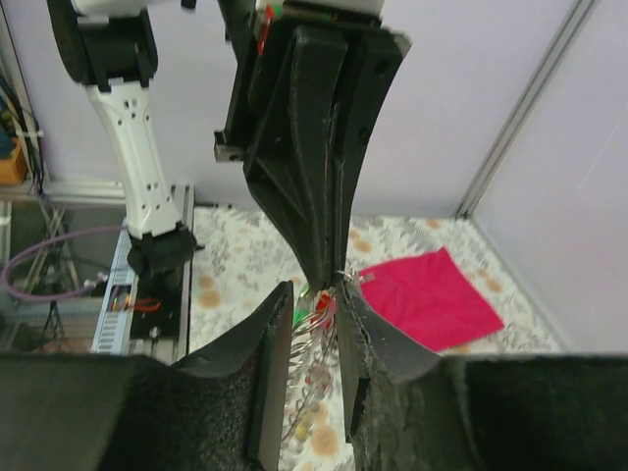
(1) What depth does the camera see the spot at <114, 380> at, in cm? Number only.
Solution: 3.3
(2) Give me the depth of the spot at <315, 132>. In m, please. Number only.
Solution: 0.176
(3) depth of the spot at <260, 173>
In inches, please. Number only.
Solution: 8.6
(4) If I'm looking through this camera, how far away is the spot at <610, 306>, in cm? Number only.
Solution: 69.5
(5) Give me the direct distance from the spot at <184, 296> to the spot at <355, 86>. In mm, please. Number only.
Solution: 550
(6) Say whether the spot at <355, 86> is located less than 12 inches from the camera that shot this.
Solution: yes
